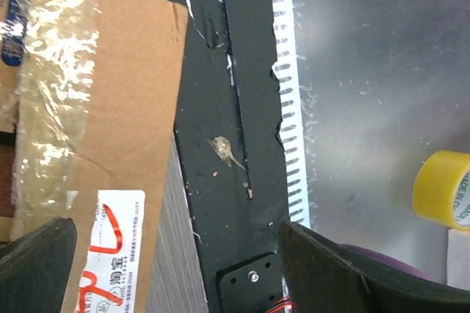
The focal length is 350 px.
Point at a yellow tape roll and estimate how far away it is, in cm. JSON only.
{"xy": [445, 190], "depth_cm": 38.9}
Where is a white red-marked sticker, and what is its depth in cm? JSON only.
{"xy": [108, 262], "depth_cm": 18.1}
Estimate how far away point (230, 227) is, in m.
0.327
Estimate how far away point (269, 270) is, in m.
0.357
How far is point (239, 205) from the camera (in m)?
0.324
